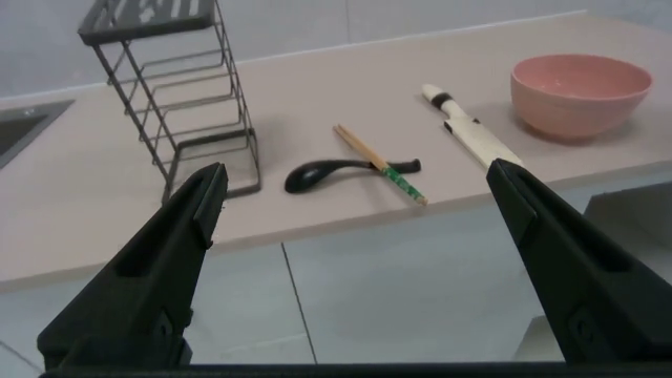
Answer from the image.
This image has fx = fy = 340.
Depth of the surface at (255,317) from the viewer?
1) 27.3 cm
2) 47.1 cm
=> 2
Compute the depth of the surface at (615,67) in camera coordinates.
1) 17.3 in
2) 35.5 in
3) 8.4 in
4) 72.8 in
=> 1
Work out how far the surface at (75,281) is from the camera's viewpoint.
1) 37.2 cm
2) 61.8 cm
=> 1
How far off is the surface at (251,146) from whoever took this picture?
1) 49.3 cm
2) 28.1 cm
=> 1
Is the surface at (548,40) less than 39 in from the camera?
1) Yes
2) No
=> 1
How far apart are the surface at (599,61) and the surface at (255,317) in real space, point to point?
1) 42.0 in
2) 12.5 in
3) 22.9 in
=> 3
